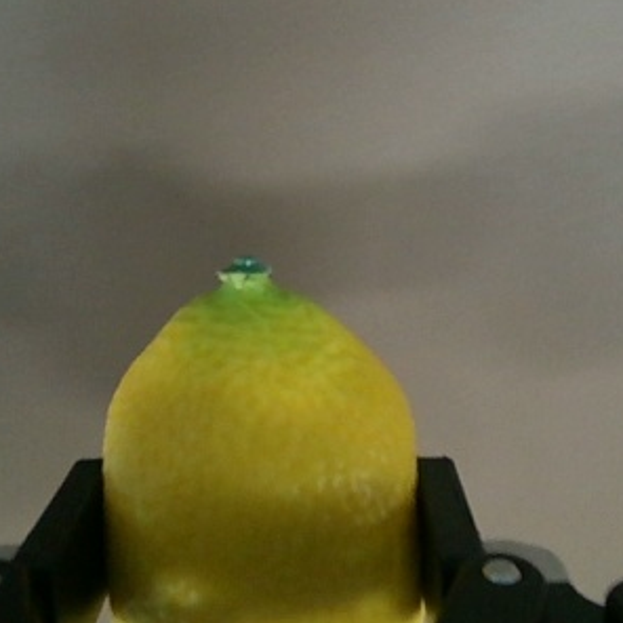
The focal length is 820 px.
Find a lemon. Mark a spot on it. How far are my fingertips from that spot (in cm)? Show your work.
Where the fingertips would meet: pixel (265, 489), depth: about 16.4 cm
Lemon: pixel (259, 436), depth: about 14.1 cm
Ahead = object depth - fingertip depth = 14.1 - 16.4 = -2.3 cm
Right of the fingertips: about 0.1 cm
Down from the fingertips: about -1.8 cm
Straight-line distance = sqrt(ahead^2 + right^2 + down^2) = sqrt((-2.3)^2 + 0.1^2 + (-1.8)^2) = 2.9 cm
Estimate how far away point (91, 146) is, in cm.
23.6
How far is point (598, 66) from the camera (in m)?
0.220
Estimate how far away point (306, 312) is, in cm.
16.9
